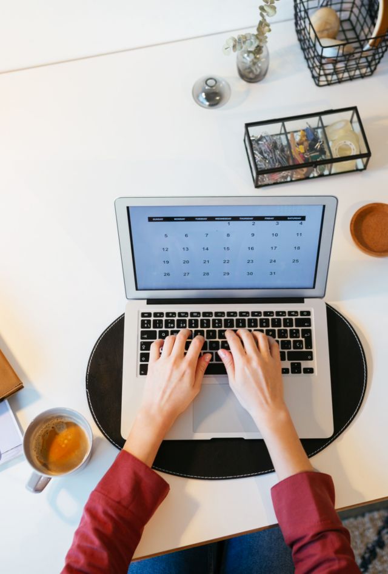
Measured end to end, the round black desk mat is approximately 16.5 inches.
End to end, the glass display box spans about 8.0 inches.
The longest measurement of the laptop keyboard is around 10.7 inches.
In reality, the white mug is 4.0 inches wide.
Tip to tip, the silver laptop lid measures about 12.5 inches.
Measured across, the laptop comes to 13.3 inches.
